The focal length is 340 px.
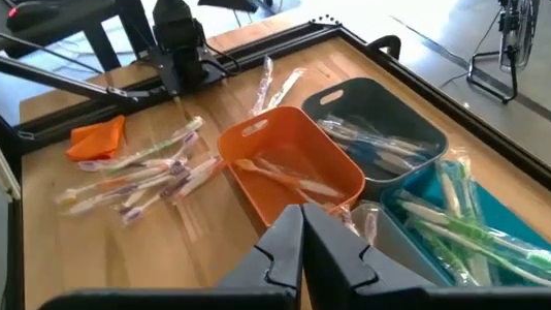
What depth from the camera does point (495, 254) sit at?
380mm

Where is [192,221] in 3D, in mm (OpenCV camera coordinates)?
(-125, 100, 502)

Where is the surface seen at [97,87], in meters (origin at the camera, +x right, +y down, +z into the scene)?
(-0.334, -0.127, 0.623)

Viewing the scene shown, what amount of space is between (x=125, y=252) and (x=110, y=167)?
16.4cm

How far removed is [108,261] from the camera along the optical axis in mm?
469

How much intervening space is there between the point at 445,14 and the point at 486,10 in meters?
0.298

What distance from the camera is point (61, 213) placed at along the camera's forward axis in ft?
1.732

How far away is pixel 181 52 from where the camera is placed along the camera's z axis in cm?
66.4

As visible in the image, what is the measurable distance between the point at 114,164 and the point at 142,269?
0.204m

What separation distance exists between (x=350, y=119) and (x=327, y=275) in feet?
1.833

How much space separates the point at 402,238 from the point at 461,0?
2.862m

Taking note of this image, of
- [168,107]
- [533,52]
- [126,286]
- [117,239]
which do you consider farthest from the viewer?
[533,52]

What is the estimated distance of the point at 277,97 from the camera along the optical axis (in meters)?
0.670

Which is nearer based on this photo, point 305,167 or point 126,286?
point 126,286

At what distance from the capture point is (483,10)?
246.8 cm

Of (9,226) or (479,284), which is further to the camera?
(9,226)

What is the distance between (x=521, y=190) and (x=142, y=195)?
581mm

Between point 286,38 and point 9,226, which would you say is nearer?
point 9,226

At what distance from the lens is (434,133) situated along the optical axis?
48.6 centimetres

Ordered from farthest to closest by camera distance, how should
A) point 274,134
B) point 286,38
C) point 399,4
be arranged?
point 399,4 → point 286,38 → point 274,134

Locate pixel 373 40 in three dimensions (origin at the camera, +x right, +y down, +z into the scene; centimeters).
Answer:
(21.3, -24.9, 73.5)

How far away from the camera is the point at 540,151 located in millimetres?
1565

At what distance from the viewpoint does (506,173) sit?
51.9 centimetres
